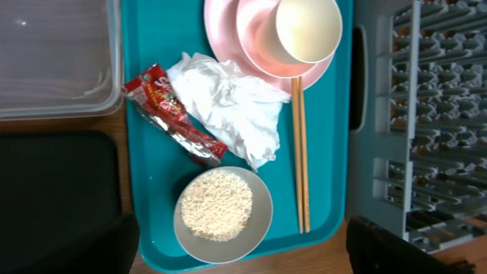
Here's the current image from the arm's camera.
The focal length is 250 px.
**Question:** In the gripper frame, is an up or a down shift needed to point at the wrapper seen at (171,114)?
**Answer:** Down

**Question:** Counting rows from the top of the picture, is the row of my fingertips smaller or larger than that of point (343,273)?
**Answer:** Smaller

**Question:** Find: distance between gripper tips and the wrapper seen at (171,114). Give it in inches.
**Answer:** Approx. 8.5 in

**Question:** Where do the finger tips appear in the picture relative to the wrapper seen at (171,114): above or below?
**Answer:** Below

